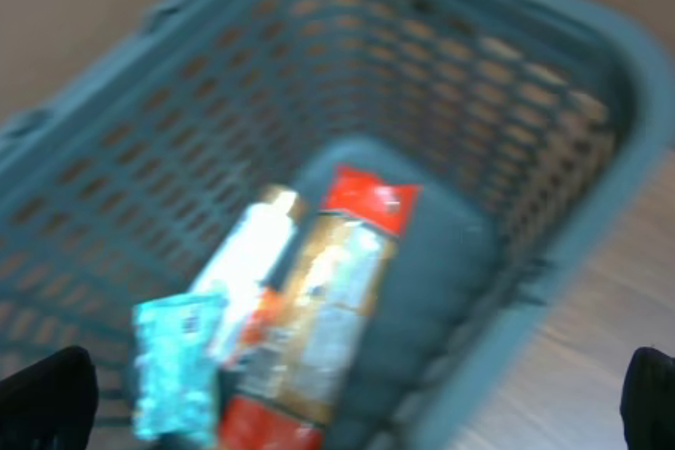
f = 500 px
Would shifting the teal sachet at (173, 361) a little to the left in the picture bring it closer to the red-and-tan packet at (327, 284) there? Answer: No
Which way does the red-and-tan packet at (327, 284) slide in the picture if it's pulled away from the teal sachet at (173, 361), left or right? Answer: Right
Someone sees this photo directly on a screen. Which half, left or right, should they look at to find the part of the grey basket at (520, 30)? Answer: Right
